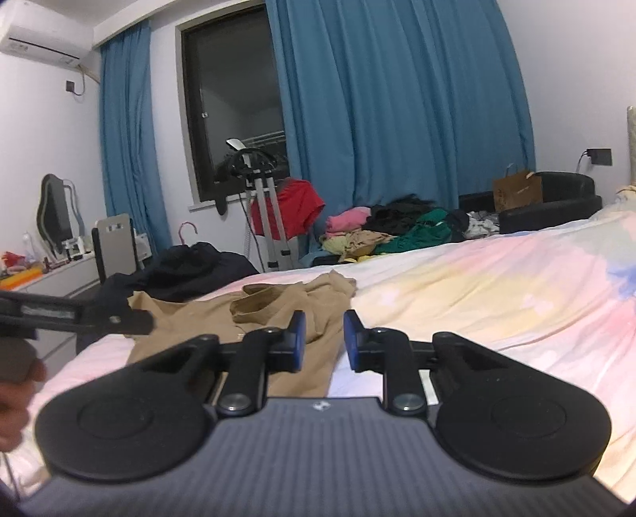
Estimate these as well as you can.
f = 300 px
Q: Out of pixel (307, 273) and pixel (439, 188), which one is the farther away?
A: pixel (439, 188)
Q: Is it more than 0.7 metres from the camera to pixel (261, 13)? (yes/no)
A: yes
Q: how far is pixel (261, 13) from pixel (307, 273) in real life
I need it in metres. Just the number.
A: 2.03
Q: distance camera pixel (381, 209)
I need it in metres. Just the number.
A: 1.54
